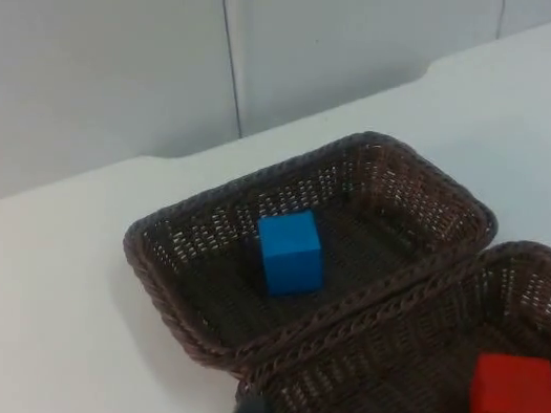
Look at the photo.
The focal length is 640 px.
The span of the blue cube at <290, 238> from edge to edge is 2 inches.
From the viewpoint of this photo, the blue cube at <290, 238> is 22 inches away.
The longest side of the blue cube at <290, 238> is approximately 3 inches.
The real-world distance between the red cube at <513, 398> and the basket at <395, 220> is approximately 10 inches.
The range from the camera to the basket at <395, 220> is 25 inches.
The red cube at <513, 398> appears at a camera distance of 17 inches.
